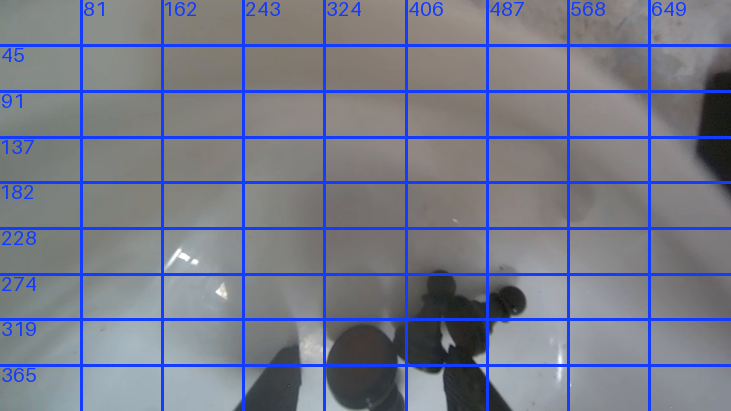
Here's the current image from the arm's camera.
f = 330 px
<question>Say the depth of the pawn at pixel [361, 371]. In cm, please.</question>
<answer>9.4 centimetres</answer>
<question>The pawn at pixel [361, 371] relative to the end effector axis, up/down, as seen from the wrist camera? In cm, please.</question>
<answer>down: 0.1 centimetres</answer>
